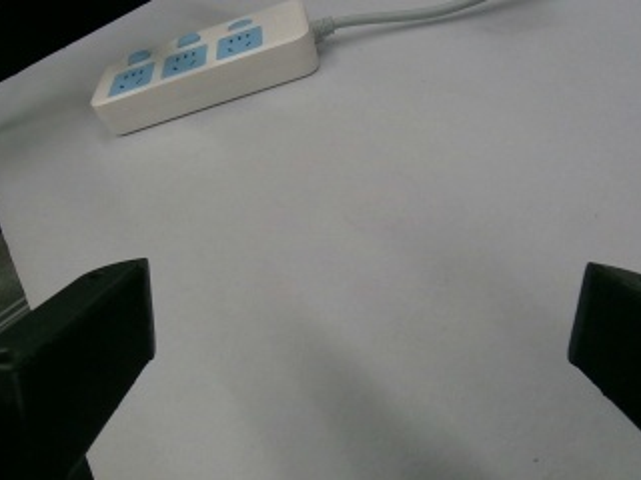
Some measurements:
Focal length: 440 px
- camera-to-spot at x=597, y=139 distance: 19.8 centimetres
- depth to the spot at x=51, y=207: 29.3 centimetres
- the spot at x=597, y=139 → the spot at x=519, y=227 length: 6.1 centimetres
